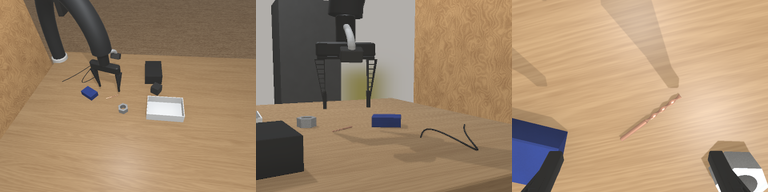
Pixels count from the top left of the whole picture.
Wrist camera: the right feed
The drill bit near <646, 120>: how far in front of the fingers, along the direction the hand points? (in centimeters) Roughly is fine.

5 cm

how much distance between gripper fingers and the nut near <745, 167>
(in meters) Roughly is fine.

0.10 m

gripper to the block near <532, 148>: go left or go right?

Left

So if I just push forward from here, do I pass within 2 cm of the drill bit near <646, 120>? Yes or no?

Yes

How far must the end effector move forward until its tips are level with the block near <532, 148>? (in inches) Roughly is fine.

1 in

